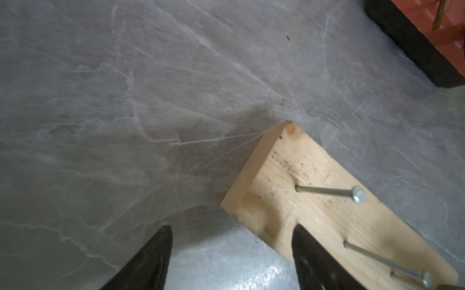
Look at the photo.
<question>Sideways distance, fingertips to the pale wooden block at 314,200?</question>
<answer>Right: 2.4 inches</answer>
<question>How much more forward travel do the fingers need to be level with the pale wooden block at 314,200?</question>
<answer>1.0 inches</answer>
